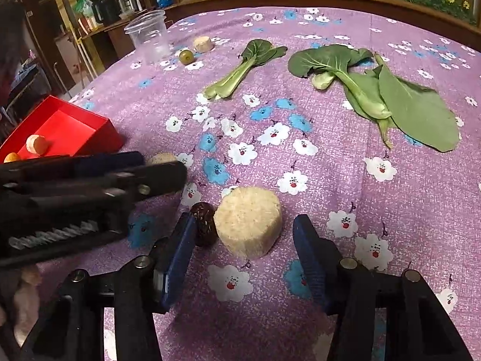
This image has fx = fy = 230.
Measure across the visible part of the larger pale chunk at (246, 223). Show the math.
True span ≈ 3.6 cm
Edges: (214, 223), (283, 223)
Apparent span = 283 - 214 = 69 px
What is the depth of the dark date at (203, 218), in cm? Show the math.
True span ≈ 2.8 cm
Edges: (202, 201), (206, 247)
Apparent span = √((206 - 202)² + (247 - 201)²) = 46 px
Depth = focal length · true span / apparent span = 230 · 2.8 / 46 = 14.0 cm
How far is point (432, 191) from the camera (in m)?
0.12
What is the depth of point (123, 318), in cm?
4.6
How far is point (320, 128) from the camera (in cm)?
18.3
